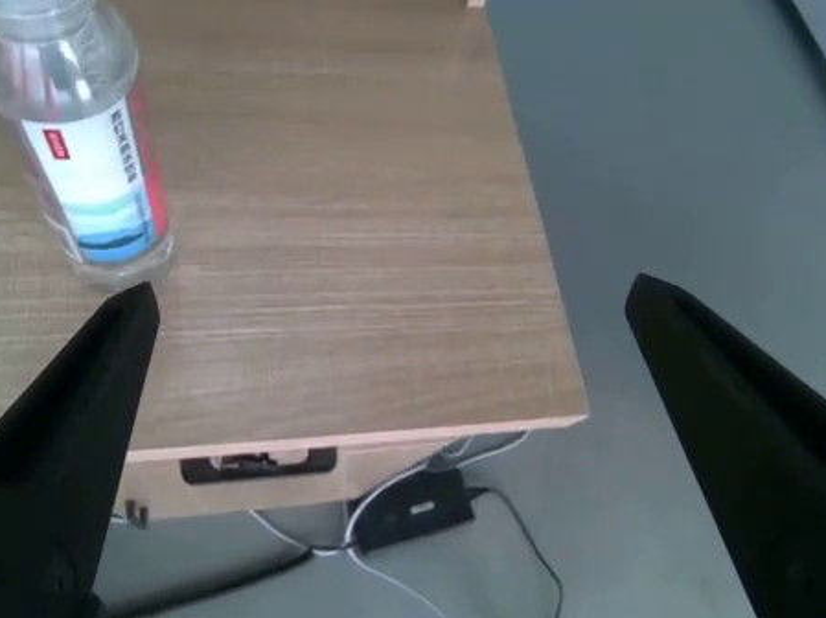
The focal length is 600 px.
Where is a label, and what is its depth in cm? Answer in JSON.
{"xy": [89, 149], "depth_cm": 21.4}
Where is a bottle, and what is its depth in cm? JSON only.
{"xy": [52, 56], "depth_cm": 18.2}
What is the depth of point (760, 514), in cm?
8.2
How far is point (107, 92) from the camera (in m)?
0.202
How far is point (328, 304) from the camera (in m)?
0.348
